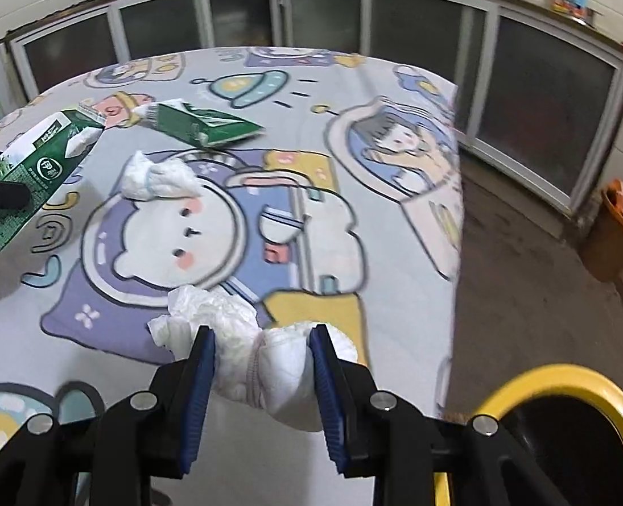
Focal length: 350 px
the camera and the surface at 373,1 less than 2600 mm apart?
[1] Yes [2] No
[1] Yes
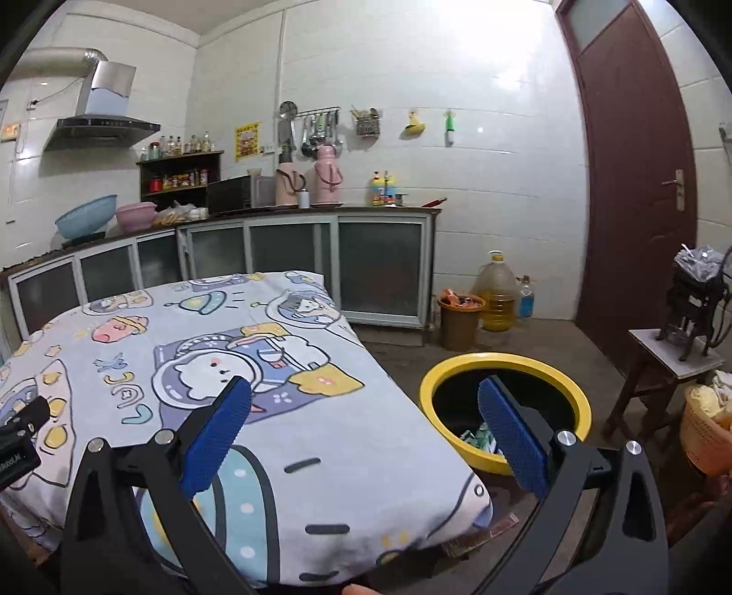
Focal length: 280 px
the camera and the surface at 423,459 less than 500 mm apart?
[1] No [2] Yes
[2] Yes
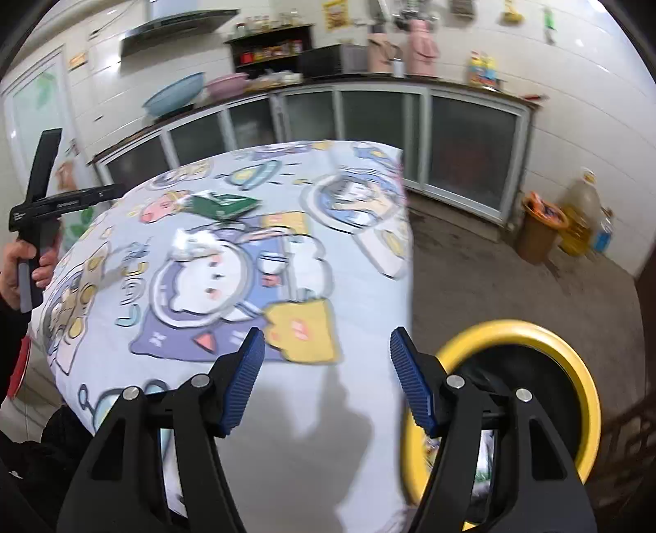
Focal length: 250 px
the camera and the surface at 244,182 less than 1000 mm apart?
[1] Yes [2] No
[1] Yes
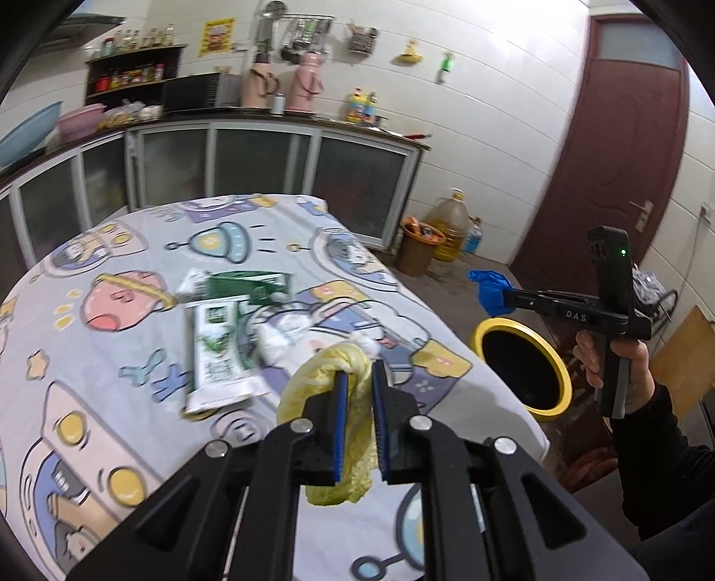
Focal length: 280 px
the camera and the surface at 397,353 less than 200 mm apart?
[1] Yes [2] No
[2] No
